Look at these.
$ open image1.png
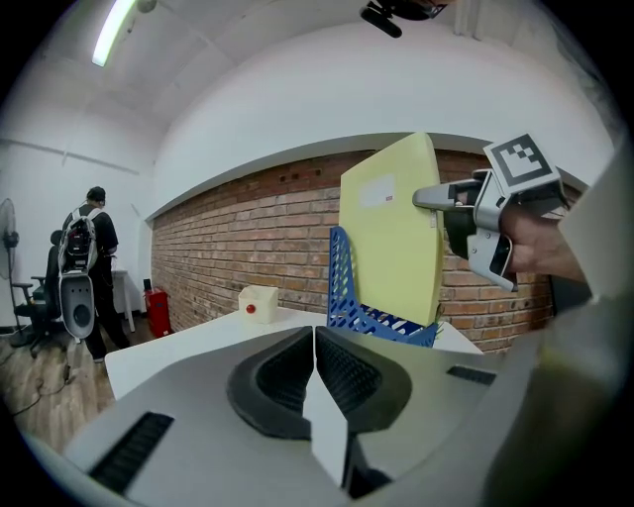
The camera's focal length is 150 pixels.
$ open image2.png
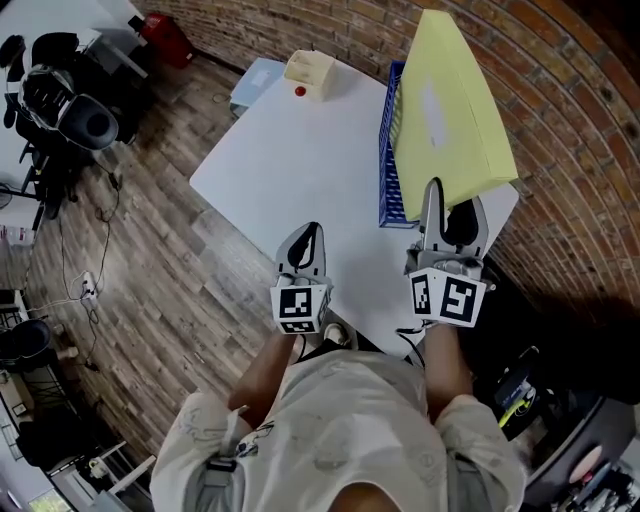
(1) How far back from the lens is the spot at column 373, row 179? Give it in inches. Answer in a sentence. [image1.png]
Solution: Relative to the camera, the spot at column 373, row 179 sits at a depth of 11.2 inches.
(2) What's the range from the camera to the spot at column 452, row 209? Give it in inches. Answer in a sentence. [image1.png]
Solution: Along the camera's viewing axis, the spot at column 452, row 209 is 5.6 inches out.
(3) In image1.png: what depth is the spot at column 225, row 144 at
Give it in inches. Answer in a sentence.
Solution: The spot at column 225, row 144 has a depth from the camera of 27.9 inches.
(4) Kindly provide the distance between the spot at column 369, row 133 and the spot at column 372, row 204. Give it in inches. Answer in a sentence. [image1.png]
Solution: The spot at column 372, row 204 lies at a distance from the spot at column 369, row 133 of about 15.1 inches.
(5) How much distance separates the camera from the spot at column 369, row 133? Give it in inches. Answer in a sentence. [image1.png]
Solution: Relative to the camera, the spot at column 369, row 133 sits at a depth of 17.3 inches.
